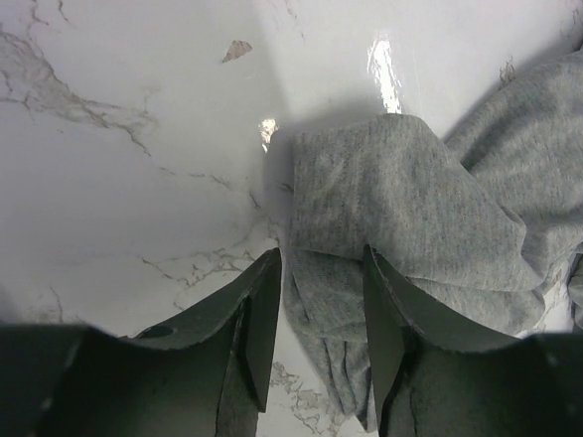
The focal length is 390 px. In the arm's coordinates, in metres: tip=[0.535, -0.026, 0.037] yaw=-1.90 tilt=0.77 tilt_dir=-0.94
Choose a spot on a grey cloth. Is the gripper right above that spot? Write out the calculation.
Grey cloth: at (475, 216)
Spot straight below the gripper: (315, 253)
Gap right in the image ~ 0.063 m
Gap up in the image ~ 0.012 m
Image right, in the arm's axes = (cos(yaw), sin(yaw)) = (cos(-1.90), sin(-1.90)) = (-0.323, -0.946)
Image up, in the arm's axes = (-sin(yaw), cos(yaw)) = (0.946, -0.323)
Move = gap right * image right + gap up * image up = 0.063 * (-0.323, -0.946) + 0.012 * (0.946, -0.323) = (-0.009, -0.063) m
New position = tip + move = (0.535, -0.026) + (-0.009, -0.063) = (0.526, -0.089) m
Length of the move = sqrt((-0.009)**2 + (-0.063)**2) = 0.064 m
Lined up (within 0.02 m)? 0.064 >= 0.02, so no
